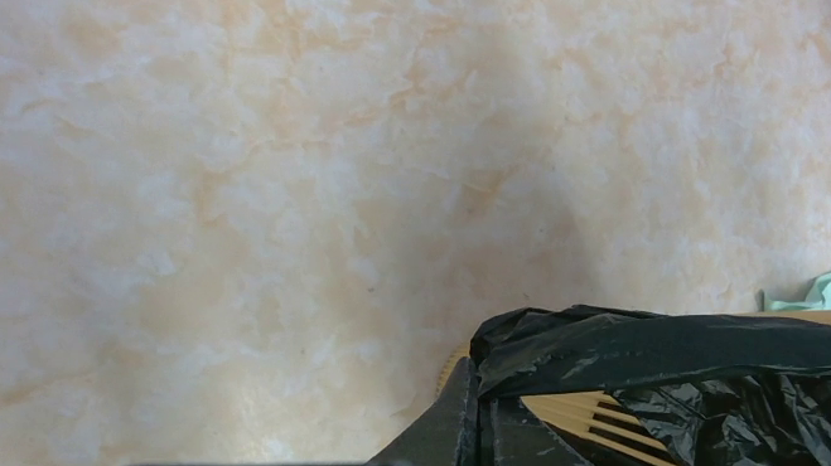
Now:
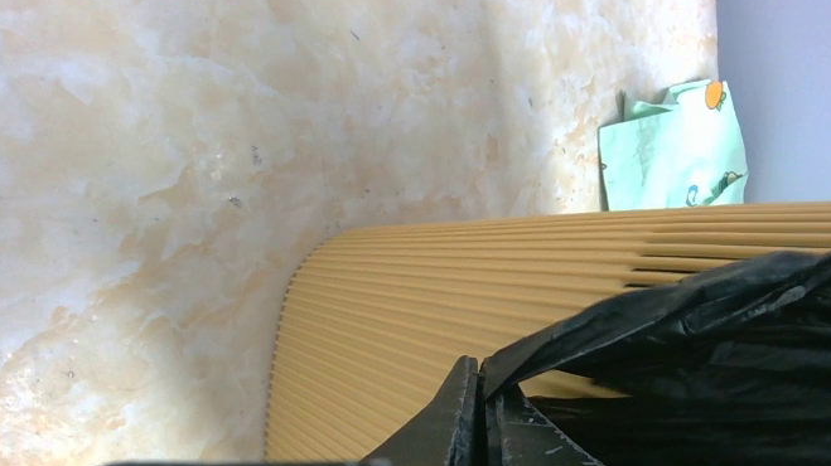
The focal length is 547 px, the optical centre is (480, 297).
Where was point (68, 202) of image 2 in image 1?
[356, 420]
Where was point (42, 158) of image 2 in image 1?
[346, 397]
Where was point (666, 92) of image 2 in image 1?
[814, 282]
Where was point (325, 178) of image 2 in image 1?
hidden
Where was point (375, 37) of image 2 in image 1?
[540, 294]
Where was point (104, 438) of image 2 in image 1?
out of view
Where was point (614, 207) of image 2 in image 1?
hidden
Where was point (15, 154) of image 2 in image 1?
[335, 396]
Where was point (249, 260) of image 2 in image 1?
hidden
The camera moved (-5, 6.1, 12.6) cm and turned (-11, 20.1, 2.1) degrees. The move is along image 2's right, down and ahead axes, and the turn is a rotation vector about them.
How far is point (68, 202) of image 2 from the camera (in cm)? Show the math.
Same point in image 1: (356, 420)
Lens distortion: small
Without the rotation = (356, 420) rotated by (11, -20.1, -2.1) degrees = (137, 331)
Parallax in y = 331 - 202 = 129 px
Pixels from centre = 331 - 297 = 34 px
Depth = (focal length * move down - pixels from centre * move ahead) / parallax = (547 * 6.1 - 34 * 12.6) / 129 = (3336.7 - 428.4) / 129 = 2908.3 / 129 = 22.5 cm
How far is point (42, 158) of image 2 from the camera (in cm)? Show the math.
Same point in image 1: (346, 397)
Lens distortion: small
Without the rotation = (346, 397) rotated by (11, -20.1, -2.1) degrees = (120, 307)
Parallax in y = 307 - 158 = 149 px
Pixels from centre = 307 - 297 = 10 px
Depth = (focal length * move down - pixels from centre * move ahead) / parallax = (547 * 6.1 - 10 * 12.6) / 149 = (3336.7 - 126) / 149 = 3210.7 / 149 = 21.5 cm
